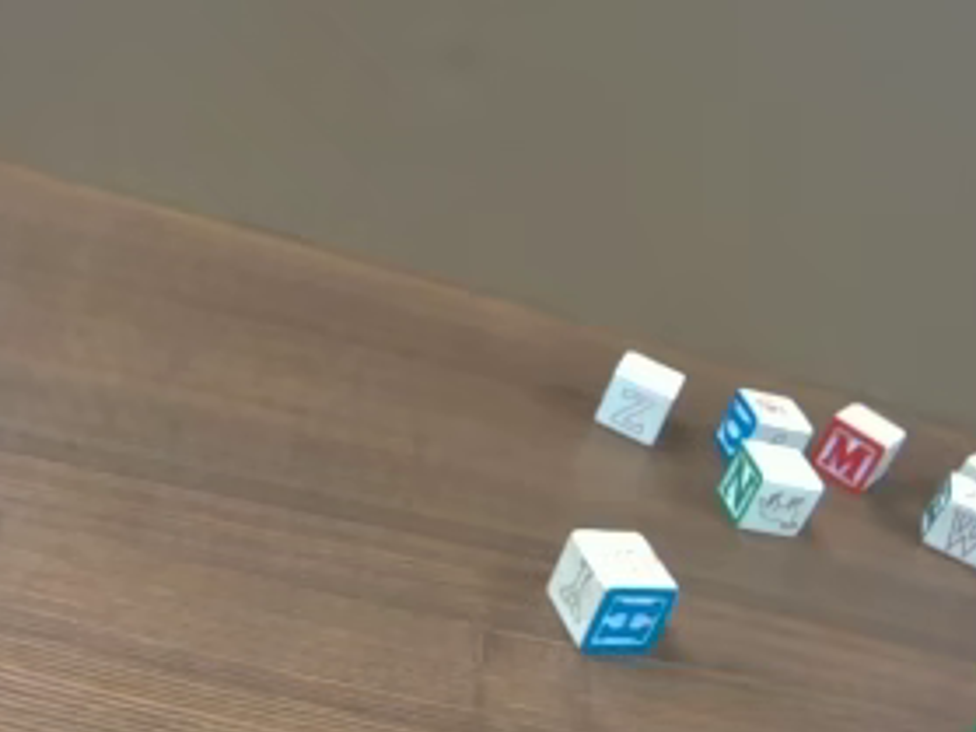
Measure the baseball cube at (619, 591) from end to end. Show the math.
Physical size ≈ 4.4 cm
Endpoints: (550, 591), (676, 591)
Size in the image = 676 − 550 = 126 px
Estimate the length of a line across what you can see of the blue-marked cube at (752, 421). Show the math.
Physical size ≈ 4.1 cm
Endpoints: (717, 425), (804, 416)
Size in the image = √((804 − 717)² + (425 − 416)²) = 87 px
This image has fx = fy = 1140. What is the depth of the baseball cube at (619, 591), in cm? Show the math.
Depth = focal length × physical size / size in the image = 1140 × 4.4 / 126 = 39.8 cm
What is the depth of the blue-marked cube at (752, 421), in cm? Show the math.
Depth = focal length × physical size / size in the image = 1140 × 4.1 / 87 = 53.7 cm
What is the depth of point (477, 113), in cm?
58.9
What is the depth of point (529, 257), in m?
0.630
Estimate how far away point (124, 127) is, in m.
0.595
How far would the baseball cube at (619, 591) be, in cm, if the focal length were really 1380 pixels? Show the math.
Depth = focal length × physical size / size in the image = 1380 × 4.4 / 126 = 48.2 cm
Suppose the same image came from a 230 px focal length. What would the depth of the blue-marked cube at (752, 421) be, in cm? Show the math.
Depth = focal length × physical size / size in the image = 230 × 4.1 / 87 = 10.8 cm
